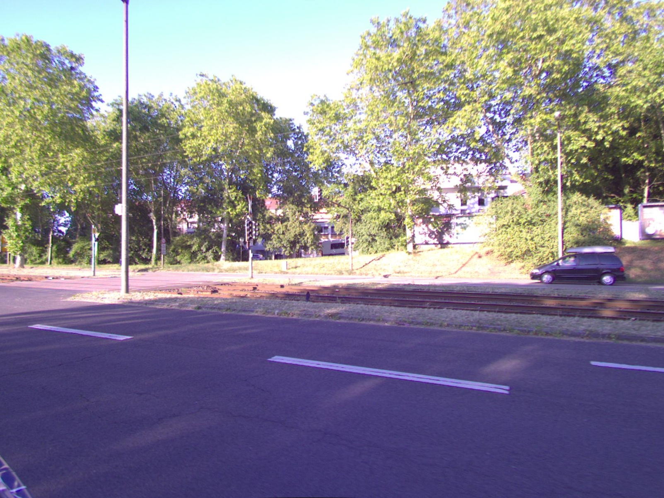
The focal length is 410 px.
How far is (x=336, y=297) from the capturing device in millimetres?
15669

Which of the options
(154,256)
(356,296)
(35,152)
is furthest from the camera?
(154,256)

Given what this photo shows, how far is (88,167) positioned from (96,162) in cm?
938

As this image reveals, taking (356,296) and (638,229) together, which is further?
(638,229)

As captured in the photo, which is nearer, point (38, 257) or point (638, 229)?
point (638, 229)

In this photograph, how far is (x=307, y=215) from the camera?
4935cm

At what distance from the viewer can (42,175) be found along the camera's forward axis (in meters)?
31.8

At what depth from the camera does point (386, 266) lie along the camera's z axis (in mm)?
35685

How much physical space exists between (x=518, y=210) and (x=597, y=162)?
9006mm

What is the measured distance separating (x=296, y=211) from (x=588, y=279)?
31.2 m

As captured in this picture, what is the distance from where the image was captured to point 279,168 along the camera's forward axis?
4963 cm

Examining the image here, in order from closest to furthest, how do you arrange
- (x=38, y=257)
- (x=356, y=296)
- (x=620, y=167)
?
1. (x=356, y=296)
2. (x=620, y=167)
3. (x=38, y=257)

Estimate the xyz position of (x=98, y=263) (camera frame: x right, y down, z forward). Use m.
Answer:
(-30.66, 1.84, 53.02)

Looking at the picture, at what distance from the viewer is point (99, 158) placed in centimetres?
4082

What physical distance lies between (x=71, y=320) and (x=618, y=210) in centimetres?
3957

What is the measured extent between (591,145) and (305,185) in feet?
103

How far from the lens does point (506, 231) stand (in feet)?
102

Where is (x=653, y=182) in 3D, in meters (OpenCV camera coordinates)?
(29.47, -5.93, 39.43)

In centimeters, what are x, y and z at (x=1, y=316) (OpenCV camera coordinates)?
(-801, 160, 966)

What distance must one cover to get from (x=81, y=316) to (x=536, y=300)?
46.0ft

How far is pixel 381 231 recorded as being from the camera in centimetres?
4178

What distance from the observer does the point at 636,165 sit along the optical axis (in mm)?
38783

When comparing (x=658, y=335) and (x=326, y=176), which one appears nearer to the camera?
(x=658, y=335)
